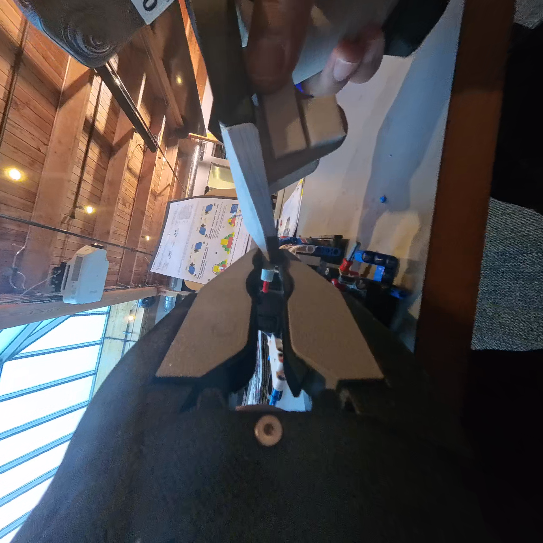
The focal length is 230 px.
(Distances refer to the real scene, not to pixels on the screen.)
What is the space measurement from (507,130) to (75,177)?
486.4 centimetres

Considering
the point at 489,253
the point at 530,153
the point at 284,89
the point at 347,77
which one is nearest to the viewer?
the point at 284,89

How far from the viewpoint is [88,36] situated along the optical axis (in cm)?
12.3

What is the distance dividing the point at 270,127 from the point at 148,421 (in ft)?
0.394

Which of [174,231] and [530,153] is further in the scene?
[174,231]

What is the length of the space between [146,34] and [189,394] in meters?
6.190

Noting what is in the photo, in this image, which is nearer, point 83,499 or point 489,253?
point 83,499

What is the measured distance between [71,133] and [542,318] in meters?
4.661

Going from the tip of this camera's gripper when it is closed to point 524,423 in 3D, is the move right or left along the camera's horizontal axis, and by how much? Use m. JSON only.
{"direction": "right", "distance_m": 0.121}

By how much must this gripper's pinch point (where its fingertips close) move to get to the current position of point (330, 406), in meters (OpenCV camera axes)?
(0.015, 0.049, -0.095)

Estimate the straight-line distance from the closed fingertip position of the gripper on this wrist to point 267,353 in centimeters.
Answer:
28.8

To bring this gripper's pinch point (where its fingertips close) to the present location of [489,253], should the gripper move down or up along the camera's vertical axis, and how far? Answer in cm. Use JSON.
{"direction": "up", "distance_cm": 4.3}

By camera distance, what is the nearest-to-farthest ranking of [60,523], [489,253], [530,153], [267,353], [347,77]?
[60,523]
[347,77]
[530,153]
[267,353]
[489,253]

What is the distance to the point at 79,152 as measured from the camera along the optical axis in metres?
3.545

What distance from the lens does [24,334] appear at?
4.698 m

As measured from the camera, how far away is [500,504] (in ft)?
0.305

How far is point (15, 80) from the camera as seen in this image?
8.138 ft

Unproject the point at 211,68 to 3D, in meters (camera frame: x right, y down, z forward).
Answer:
(-0.023, -0.078, 0.087)

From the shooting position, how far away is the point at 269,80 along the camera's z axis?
100 millimetres

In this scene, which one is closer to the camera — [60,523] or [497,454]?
[60,523]

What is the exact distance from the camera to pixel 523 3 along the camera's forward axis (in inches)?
30.06

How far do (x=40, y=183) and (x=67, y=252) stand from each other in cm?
113.1

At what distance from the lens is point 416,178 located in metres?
0.134

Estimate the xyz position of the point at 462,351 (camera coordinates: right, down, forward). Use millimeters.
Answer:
(96, 40, 114)

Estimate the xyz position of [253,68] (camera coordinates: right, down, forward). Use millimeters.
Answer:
(-8, -87, 97)

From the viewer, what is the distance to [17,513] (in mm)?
4568

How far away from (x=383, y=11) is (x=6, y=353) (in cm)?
715.2
